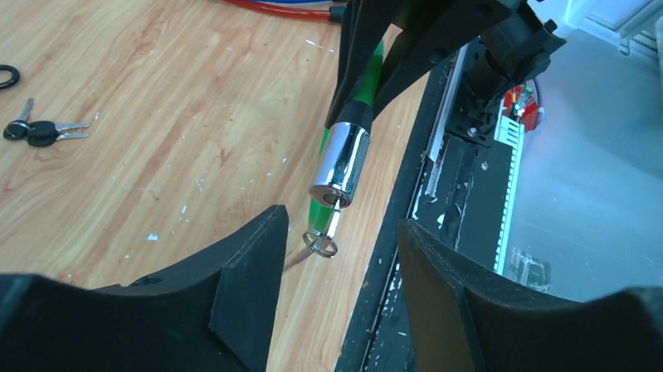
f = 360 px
Question: From fingertips to the key seen at x=17, y=129, what's the distance, in inches? Round it.
Answer: 16

